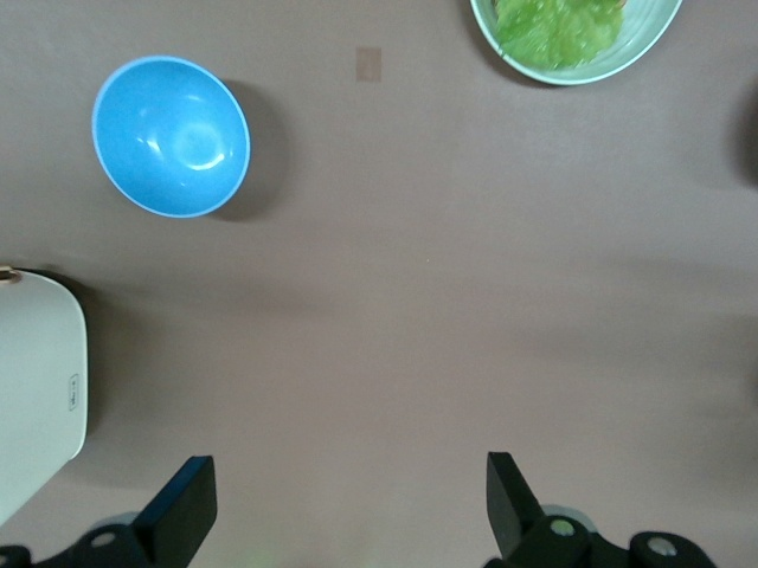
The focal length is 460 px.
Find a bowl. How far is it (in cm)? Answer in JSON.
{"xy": [169, 127], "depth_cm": 43.6}
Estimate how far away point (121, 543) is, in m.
0.101
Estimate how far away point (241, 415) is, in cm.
54.1
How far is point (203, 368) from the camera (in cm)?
52.2
